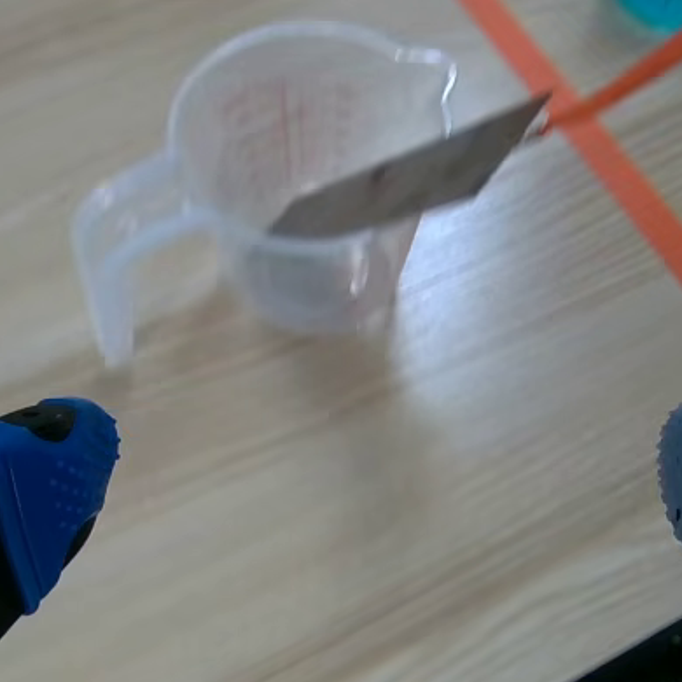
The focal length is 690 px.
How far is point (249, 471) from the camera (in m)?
0.272
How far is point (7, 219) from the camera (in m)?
0.314
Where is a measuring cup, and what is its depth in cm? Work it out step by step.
Position in the image: (296, 105)
Edge pixels: (246, 33), (288, 328)
Size in pixels = √((288 − 246)² + (328 − 33)²) = 298 px
Physical size ≈ 11.3 cm
Distance from the camera = focal length × physical size ÷ size in pixels = 690 × 11.3 ÷ 298 = 26.2 cm
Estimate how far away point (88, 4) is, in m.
0.361
